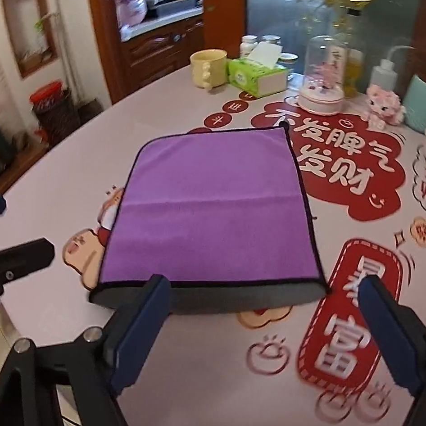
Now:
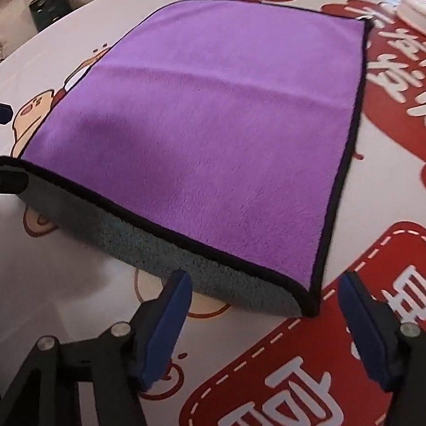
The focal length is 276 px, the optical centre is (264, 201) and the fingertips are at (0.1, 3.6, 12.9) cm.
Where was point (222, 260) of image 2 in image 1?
[279, 282]
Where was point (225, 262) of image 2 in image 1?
[280, 283]
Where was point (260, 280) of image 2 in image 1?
[304, 283]
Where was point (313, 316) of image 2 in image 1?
[330, 293]
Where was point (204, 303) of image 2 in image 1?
[281, 311]
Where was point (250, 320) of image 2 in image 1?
[304, 309]
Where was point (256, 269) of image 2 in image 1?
[300, 279]
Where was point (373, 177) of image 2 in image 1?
[325, 225]
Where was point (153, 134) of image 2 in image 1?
[205, 242]
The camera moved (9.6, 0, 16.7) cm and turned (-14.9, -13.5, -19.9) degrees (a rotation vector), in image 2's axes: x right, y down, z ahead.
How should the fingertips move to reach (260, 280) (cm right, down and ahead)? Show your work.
Same point in image 1: (304, 283)
Lens distortion: small
Without the rotation = (304, 283) rotated by (14.9, 13.5, 19.9) degrees = (350, 232)
Disparity in x = 350 - 260 = 90 px
Pixels from centre = 350 - 264 = 86 px
Depth = (focal length · move right - pixels from centre · move ahead) / disparity = (276 · 9.6 - 86 · 16.7) / 90 = (2649.6 - 1436.2) / 90 = 1213.4 / 90 = 13.5 cm
Right of the camera = (x - centre x) · depth / focal length = (260 - 264) · 13.5 / 276 = -0.2 cm
Down from the camera = (y - centre y) · depth / focal length = (280 - 201) · 13.5 / 276 = 3.9 cm
Offset = (right, down, depth) - fingertips = (-0.2, 3.9, 13.5) - (0.1, 3.6, 12.9) = (-0.3, 0.3, 0.6) cm
Between the fingers? yes
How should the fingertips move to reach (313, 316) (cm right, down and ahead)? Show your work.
Same point in image 1: (330, 293)
Lens distortion: too large to triangulate
Depth by eye ≈ 14.0 cm
Right of the camera ≈ 2.7 cm
Down from the camera ≈ 6.3 cm
Offset = (right, down, depth) - fingertips = (2.7, 6.3, 14.0) - (0.1, 3.6, 12.9) = (2.6, 2.7, 1.1) cm
Between the fingers? no
